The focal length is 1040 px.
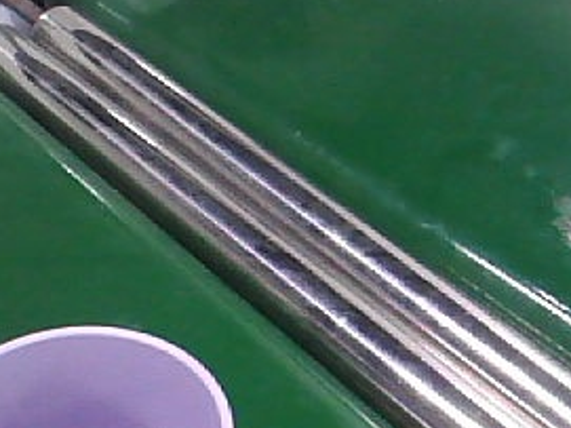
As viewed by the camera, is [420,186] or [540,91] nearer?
[420,186]

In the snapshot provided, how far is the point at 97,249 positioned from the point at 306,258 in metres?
0.092

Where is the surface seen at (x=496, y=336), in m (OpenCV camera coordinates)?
(0.090, 0.052, 0.437)

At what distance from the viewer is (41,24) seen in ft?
1.999

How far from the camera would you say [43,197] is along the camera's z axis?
49.6cm

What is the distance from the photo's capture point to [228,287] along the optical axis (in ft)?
1.511

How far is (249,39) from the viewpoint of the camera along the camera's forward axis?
1.998 feet

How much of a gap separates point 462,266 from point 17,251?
196mm

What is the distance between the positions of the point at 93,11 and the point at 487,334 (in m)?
0.319

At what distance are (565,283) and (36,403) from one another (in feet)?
0.842

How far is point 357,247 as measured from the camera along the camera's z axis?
1.567 feet

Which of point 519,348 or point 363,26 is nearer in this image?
point 519,348

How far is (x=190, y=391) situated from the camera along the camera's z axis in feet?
0.945

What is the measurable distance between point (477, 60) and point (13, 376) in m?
0.385

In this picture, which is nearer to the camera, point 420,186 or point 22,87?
point 420,186

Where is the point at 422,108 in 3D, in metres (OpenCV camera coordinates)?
(0.074, -0.057, 0.564)

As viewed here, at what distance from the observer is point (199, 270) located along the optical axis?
0.464m

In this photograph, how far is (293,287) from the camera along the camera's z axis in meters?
0.458

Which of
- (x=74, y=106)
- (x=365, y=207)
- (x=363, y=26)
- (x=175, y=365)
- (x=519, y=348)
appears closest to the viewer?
(x=175, y=365)

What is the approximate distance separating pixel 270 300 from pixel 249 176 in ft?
0.273

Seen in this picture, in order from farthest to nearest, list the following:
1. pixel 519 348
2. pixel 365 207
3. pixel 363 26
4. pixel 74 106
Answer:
pixel 363 26 → pixel 74 106 → pixel 365 207 → pixel 519 348

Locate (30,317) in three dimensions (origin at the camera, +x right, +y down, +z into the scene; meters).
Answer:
(-0.103, 0.043, 0.438)

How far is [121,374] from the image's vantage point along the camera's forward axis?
298 mm
